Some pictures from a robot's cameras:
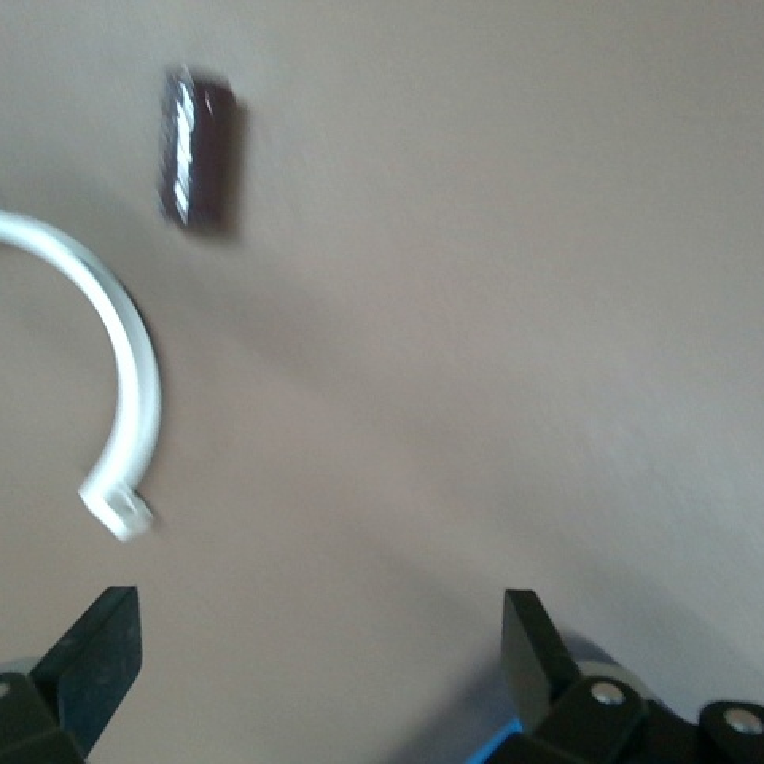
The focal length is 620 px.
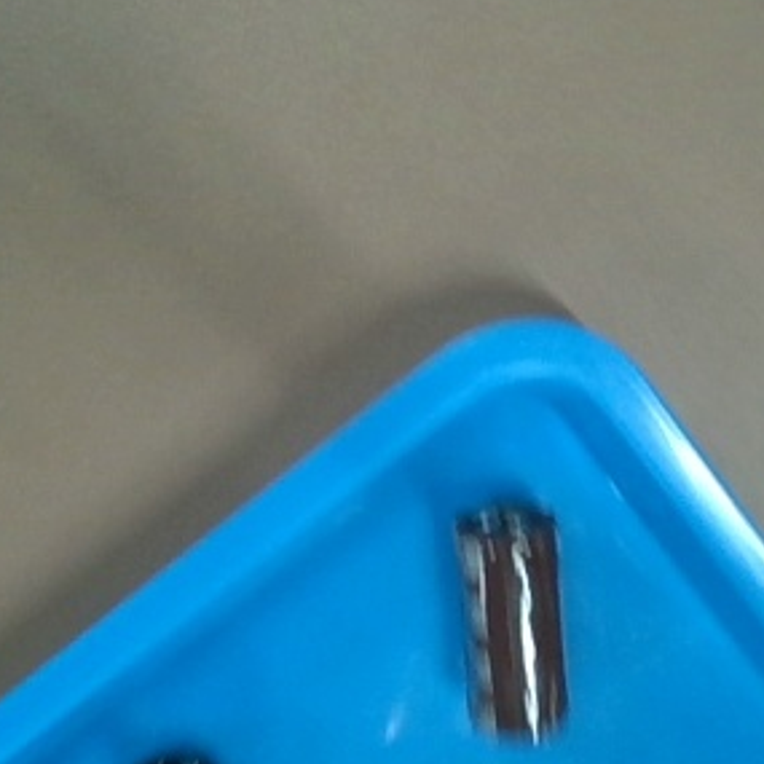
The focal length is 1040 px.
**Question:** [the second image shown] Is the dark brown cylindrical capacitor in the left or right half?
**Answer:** right

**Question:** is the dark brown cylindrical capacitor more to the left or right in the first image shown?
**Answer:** left

